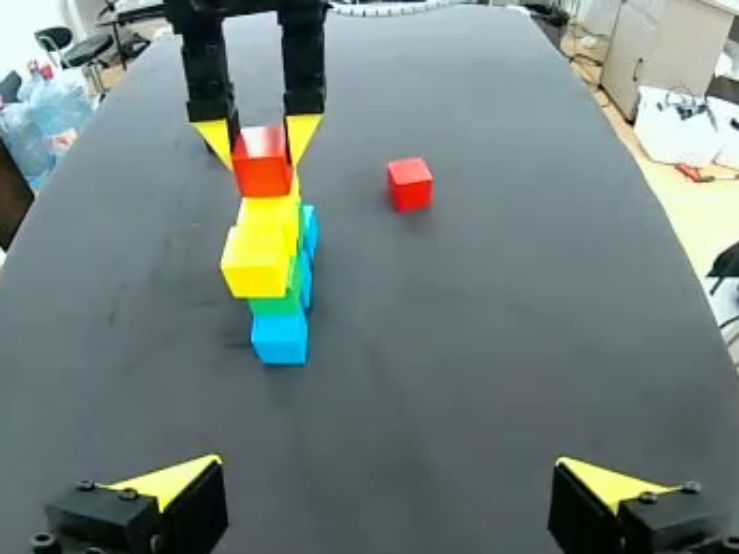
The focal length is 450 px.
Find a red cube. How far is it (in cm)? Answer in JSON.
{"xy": [263, 166], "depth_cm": 24.1}
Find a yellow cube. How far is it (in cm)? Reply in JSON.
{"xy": [252, 256], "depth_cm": 23.8}
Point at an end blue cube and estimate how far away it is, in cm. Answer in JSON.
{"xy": [276, 333], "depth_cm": 27.6}
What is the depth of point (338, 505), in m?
0.244
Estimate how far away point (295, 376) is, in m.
0.292
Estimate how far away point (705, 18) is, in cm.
127.8
